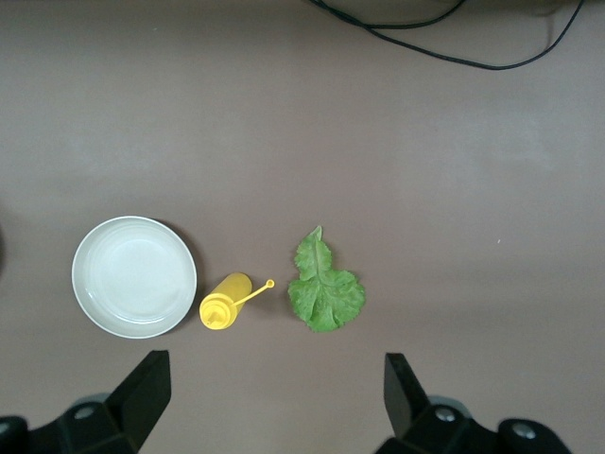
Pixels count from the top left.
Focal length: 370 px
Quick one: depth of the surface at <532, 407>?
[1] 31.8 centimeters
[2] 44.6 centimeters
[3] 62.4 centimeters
[3] 62.4 centimeters
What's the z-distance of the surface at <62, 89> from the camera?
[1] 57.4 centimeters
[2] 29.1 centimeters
[1] 57.4 centimeters
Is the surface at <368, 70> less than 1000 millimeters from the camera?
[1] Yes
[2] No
[1] Yes
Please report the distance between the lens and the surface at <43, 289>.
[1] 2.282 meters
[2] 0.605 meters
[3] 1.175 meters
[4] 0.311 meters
[2] 0.605 meters
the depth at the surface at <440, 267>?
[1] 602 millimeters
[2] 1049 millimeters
[1] 602 millimeters
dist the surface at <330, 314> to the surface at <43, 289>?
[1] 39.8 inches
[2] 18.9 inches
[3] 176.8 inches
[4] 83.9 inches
[2] 18.9 inches
